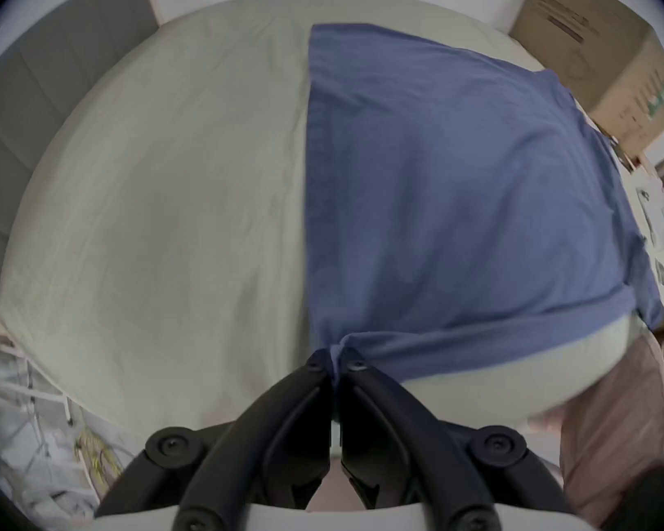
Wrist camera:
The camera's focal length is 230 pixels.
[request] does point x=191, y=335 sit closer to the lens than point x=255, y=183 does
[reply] yep
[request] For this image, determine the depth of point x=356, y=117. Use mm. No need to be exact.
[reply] Around 174 mm.
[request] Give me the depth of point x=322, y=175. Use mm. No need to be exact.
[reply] Close to 154 mm.
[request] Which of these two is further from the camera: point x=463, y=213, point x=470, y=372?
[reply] Point x=463, y=213 lies farther out.
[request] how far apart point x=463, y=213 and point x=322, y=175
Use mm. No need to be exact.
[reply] My estimate is 107 mm.
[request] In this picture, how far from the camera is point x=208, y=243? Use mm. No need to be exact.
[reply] It's about 139 mm away.
